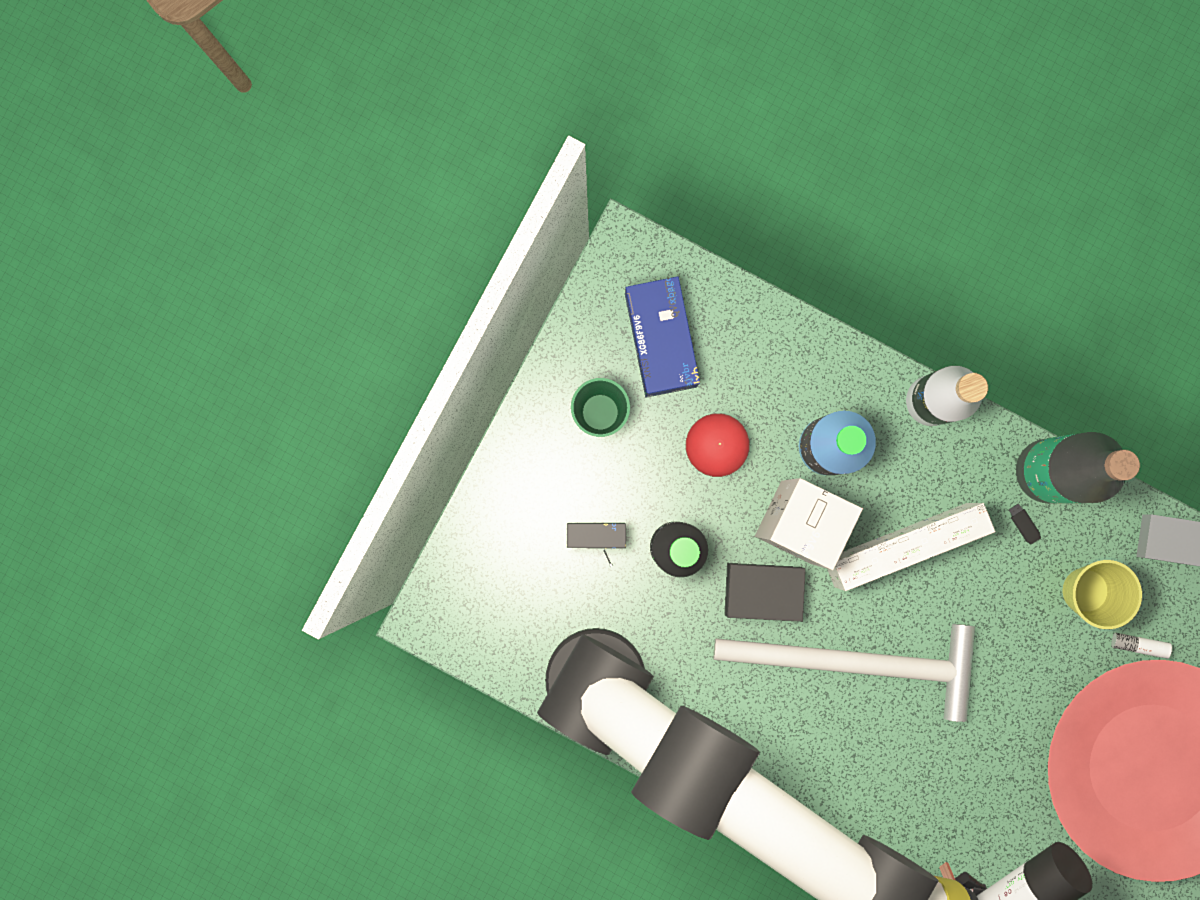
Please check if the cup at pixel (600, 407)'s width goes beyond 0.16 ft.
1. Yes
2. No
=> 1
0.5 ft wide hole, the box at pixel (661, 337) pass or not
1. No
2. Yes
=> 2
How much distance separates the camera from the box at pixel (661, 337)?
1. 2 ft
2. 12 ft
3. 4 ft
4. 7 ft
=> 4
